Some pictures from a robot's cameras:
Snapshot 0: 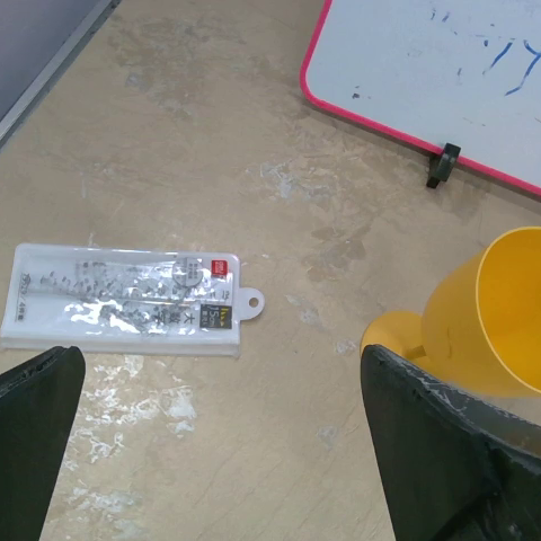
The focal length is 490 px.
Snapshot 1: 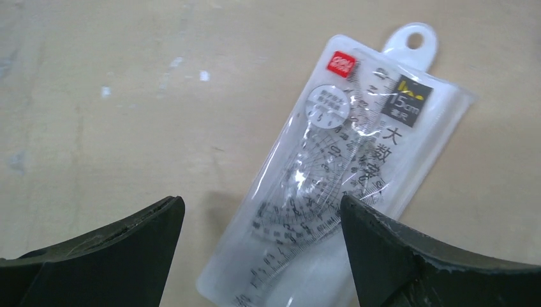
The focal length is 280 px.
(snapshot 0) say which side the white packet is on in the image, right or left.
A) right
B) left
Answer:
B
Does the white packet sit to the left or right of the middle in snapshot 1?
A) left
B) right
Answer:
B
